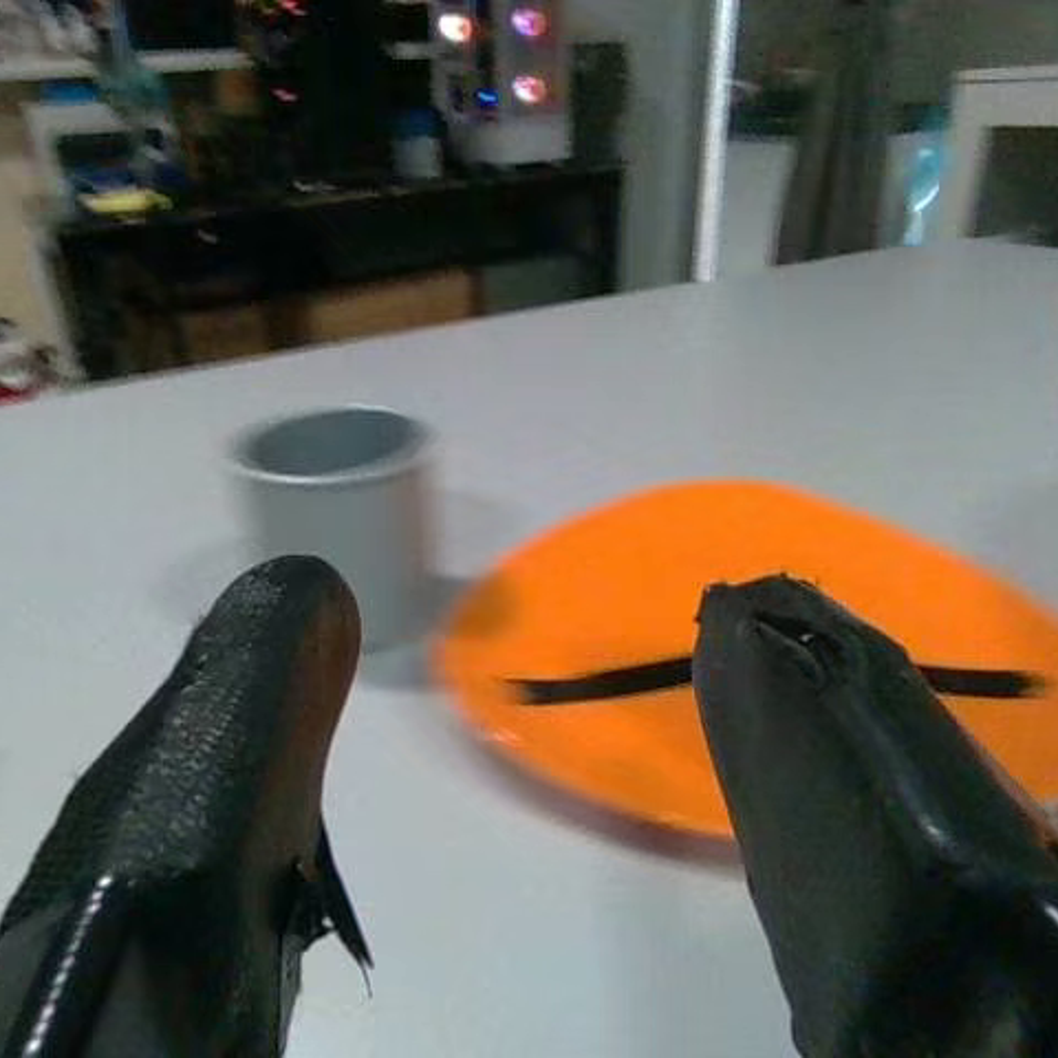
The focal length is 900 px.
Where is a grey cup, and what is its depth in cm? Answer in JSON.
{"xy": [331, 497], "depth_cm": 32.6}
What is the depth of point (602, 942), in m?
0.238
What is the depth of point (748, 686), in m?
0.087
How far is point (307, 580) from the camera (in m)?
0.089
